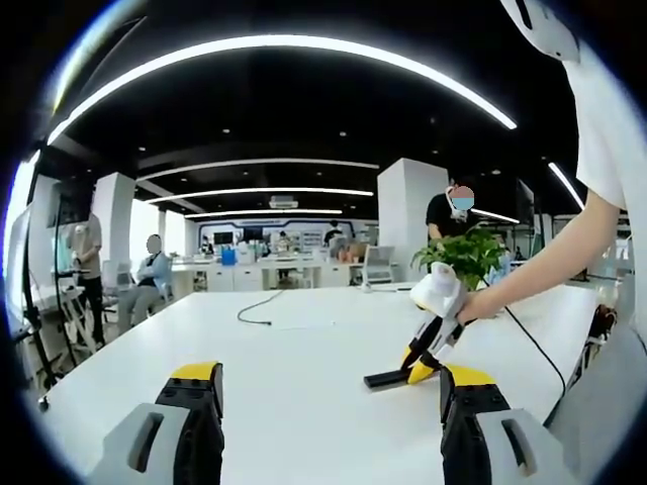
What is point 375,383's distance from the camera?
1.034 feet

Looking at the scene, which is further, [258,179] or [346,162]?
[258,179]

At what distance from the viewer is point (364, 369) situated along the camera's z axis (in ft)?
1.255

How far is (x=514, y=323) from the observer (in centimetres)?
48.2

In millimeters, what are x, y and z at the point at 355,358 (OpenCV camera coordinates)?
(43, 208, 430)

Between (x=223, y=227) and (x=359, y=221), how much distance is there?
3.523 metres

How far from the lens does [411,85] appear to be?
1.494 metres

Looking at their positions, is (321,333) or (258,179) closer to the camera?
(321,333)

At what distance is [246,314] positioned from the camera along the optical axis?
723 mm

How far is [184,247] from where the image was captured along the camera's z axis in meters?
4.774

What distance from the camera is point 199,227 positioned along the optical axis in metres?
4.925

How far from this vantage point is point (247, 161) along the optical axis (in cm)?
312.0

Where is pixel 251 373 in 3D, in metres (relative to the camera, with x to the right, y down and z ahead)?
(-0.164, 0.217, 0.354)

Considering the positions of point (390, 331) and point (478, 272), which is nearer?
point (390, 331)

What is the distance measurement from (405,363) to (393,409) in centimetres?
10.6

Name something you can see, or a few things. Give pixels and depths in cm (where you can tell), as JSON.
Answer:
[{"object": "potted plant", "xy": [469, 262], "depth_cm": 67.2}, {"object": "remote control", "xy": [386, 379], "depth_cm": 32.3}, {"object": "dark cable", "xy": [268, 322]}, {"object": "worktop", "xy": [303, 353], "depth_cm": 45.4}]

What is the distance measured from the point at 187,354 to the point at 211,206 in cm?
556.3

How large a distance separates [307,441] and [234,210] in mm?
5614
